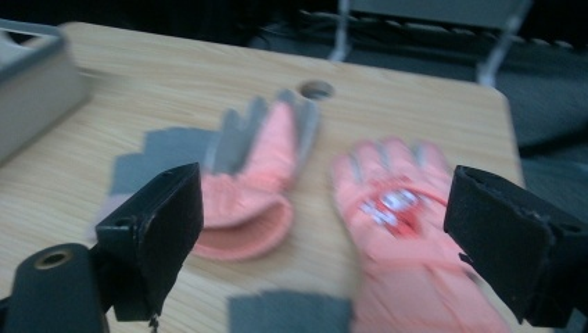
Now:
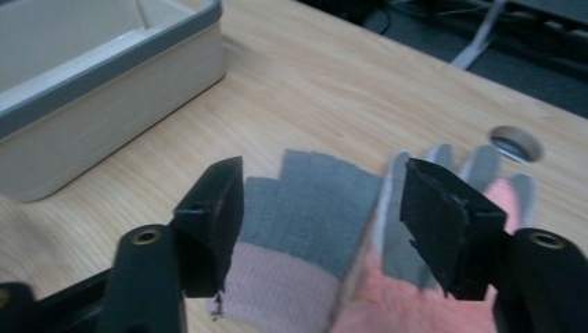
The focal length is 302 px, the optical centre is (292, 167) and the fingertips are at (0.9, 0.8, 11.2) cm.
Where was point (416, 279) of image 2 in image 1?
[228, 169]
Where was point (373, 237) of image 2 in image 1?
[207, 161]
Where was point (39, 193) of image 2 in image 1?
out of view
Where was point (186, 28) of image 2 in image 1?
[28, 61]
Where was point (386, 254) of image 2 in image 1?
[213, 165]
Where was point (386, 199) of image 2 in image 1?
[218, 140]
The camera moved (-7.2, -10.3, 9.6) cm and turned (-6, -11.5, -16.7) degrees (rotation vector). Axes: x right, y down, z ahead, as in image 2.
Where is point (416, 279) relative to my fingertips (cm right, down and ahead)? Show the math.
In image 1: (228, 169)
Lens distortion: small
Without the rotation = (228, 169) rotated by (6, 11.5, 16.7) degrees = (295, 128)
Shift in y = 128 - 279 = -151 px
Pixels from centre = 128 - 167 = -39 px
Depth = (focal length * move down - pixels from centre * move ahead) / shift = (302 * (-10.3) - (-39) * 9.6) / (-151) = (-3110.6 - (-374.4)) / (-151) = -2736.2 / (-151) = 18.1 cm
Right of the camera = (x - centre x) * depth / focal length = (416 - 292) * 18.1 / 302 = 7.4 cm
Down from the camera = (y - centre y) * depth / focal length = (279 - 167) * 18.1 / 302 = 6.7 cm
From the fingertips = (right, down, depth) - fingertips = (7.4, 6.7, 18.1) - (0.9, 0.8, 11.2) = (6.5, 5.9, 6.9) cm
Between the fingers? no
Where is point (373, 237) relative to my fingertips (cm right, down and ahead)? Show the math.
In image 1: (207, 161)
Lens distortion: small
Without the rotation = (207, 161) rotated by (6, 11.5, 16.7) degrees = (278, 115)
Shift in y = 115 - 237 = -122 px
Pixels from centre = 115 - 167 = -52 px
Depth = (focal length * move down - pixels from centre * move ahead) / shift = (302 * (-10.3) - (-52) * 9.6) / (-122) = (-3110.6 - (-499.2)) / (-122) = -2611.4 / (-122) = 21.4 cm
Right of the camera = (x - centre x) * depth / focal length = (373 - 292) * 21.4 / 302 = 5.7 cm
Down from the camera = (y - centre y) * depth / focal length = (237 - 167) * 21.4 / 302 = 5.0 cm
From the fingertips = (right, down, depth) - fingertips = (5.7, 5.0, 21.4) - (0.9, 0.8, 11.2) = (4.8, 4.2, 10.2) cm
Between the fingers? no
